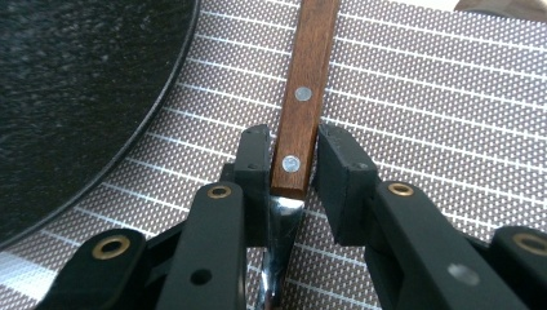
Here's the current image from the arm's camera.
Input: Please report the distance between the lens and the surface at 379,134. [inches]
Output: 4.4 inches
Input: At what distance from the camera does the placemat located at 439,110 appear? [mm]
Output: 113 millimeters
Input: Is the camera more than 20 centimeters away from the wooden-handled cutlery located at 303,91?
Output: nope
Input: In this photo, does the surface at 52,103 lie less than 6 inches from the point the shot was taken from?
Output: yep
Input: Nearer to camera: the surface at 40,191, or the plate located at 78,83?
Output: the surface at 40,191
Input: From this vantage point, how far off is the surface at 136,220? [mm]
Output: 112 millimeters
